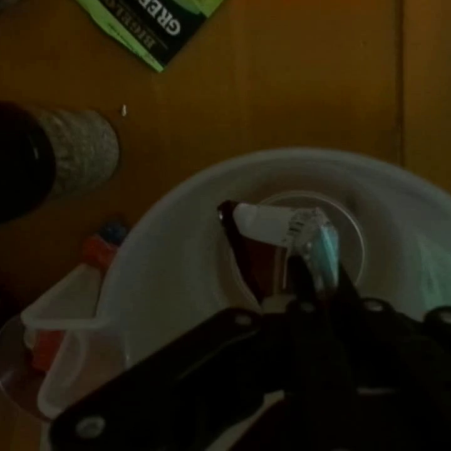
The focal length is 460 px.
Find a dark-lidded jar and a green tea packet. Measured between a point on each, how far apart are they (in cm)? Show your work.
Dark-lidded jar: at (12, 155), depth ≈ 15.9 cm
Green tea packet: at (153, 25), depth ≈ 22.7 cm
Difference across the image ≈ 8.4 cm
Depth difference = 22.7 - 15.9 = 6.8 cm
Straight-line distance = √(difference across the image² + depth difference²) = √(8.4² + 6.8²) = 10.8 cm
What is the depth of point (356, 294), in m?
0.14
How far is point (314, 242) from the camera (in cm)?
15.7
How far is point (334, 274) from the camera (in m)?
0.15
